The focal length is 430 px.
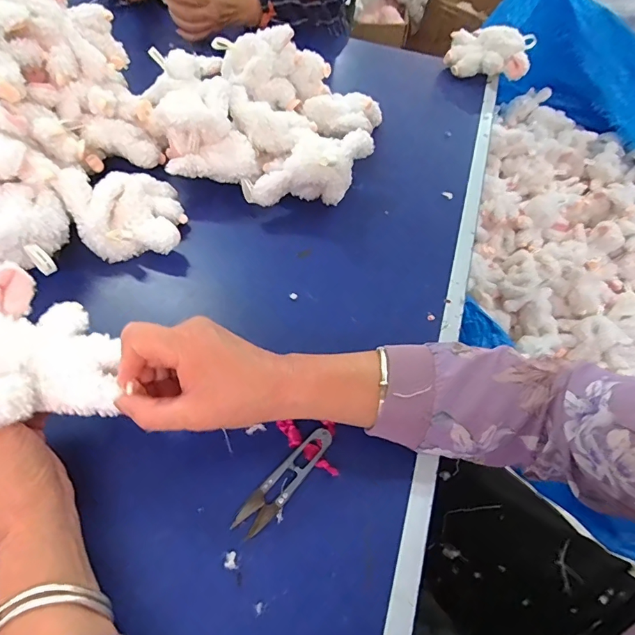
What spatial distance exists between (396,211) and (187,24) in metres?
0.447

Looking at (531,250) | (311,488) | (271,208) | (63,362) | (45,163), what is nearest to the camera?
(63,362)

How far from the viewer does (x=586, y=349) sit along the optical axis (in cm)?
94.6

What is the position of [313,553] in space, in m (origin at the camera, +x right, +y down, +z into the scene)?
(-0.003, 0.179, 0.327)

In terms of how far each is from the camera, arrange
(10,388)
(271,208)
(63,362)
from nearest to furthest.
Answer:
(10,388) → (63,362) → (271,208)

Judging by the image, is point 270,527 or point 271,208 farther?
point 271,208

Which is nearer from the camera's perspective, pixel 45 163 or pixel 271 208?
pixel 45 163

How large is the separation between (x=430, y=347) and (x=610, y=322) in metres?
0.791

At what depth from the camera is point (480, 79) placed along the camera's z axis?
715 mm

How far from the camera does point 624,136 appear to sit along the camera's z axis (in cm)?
113.1

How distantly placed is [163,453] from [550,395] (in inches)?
12.39

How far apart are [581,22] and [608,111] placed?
0.760 feet

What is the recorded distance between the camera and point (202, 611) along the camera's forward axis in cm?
30.3

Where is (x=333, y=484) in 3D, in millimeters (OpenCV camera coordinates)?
(13, 137, 355)

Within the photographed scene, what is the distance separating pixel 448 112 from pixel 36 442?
0.655m

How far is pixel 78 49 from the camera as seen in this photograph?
0.478 metres

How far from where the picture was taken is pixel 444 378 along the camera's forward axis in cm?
33.8

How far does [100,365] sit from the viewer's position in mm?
319

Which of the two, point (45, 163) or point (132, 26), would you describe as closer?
point (45, 163)

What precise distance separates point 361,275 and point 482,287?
23.43 inches

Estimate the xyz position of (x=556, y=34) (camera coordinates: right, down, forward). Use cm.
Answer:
(60.1, -71.1, 108.7)

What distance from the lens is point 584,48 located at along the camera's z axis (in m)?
1.095

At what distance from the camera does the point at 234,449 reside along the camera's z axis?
365 mm
